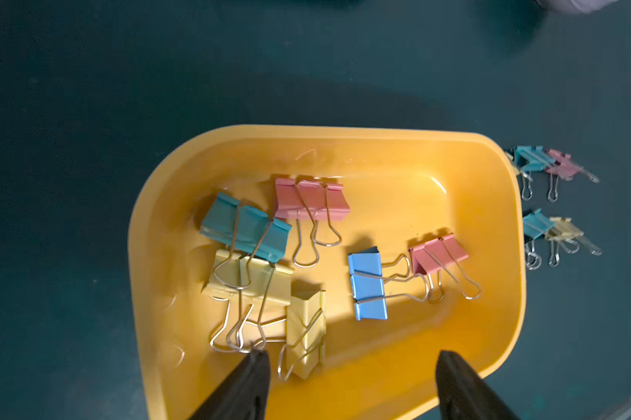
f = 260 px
> Does the hand's line of travel pass the pink clip @ <312, 199> at a distance of 1 cm or less? Return JSON.
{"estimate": false}
> Does the hand's line of travel pass the box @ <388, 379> at a distance of 3.6 cm or less? Return JSON.
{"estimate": false}
> Does the hand's line of travel pass the teal clip @ <244, 231> at a distance of 3.7 cm or less? Return JSON.
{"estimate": false}
> Does the hand's line of travel pass the yellow clip @ <305, 331> at a distance of 3.5 cm or less? Return JSON.
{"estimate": false}
> Where's the blue clip @ <367, 287> relative to the claw, left or right? Return JSON.
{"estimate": "right"}
> Question for the scene: gripper goes 10 cm ahead in its facing direction — is the teal clip @ <244, 231> still beyond it? Return JSON.
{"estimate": false}
